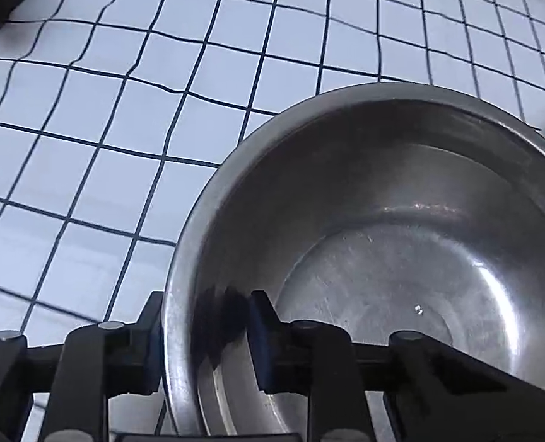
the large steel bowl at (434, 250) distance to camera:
19.5 cm
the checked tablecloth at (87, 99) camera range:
25.7 cm
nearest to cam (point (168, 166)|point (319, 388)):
Point (319, 388)
